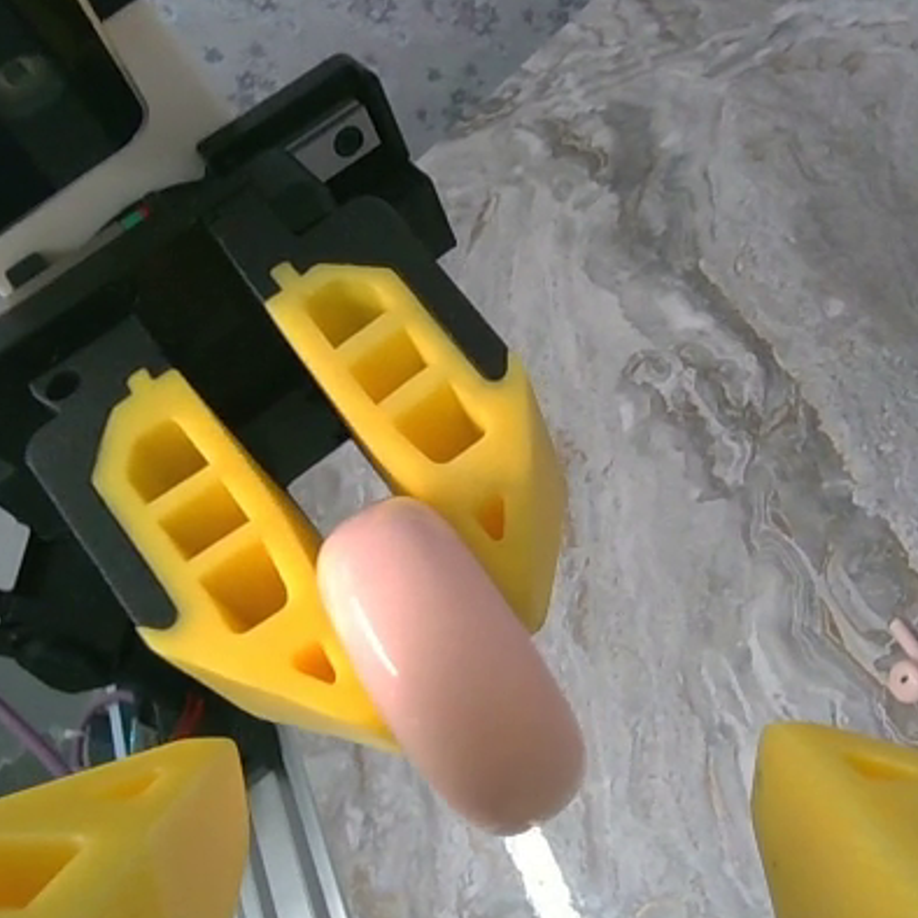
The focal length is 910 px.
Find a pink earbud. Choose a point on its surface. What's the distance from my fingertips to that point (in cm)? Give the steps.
Where the fingertips would meet: at (498, 771), depth ≈ 9.4 cm
Pink earbud: at (912, 676), depth ≈ 34.0 cm
Forward = object depth − fingertip depth = 34.0 − 9.4 = 24.6 cm
Right of the fingertips ≈ 15.8 cm
Down from the fingertips ≈ 5.9 cm
Total distance = √(forward² + right² + down²) = √(24.6² + 15.8² + 5.9²) = 29.8 cm
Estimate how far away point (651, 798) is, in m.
0.382
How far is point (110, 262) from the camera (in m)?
0.164
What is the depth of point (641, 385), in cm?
48.8
